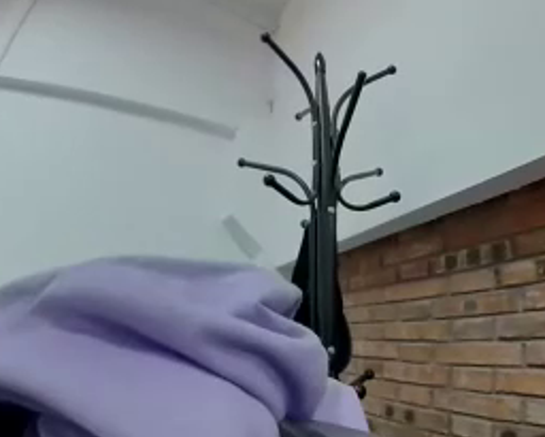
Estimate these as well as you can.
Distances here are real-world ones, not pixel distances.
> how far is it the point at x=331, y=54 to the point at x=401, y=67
About 48.7 cm apart.
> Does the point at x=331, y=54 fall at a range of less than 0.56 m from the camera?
No.
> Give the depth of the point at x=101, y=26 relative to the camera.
Approximately 148.0 cm.
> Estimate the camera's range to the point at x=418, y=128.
78.8 cm.
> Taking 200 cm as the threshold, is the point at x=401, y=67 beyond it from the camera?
No.
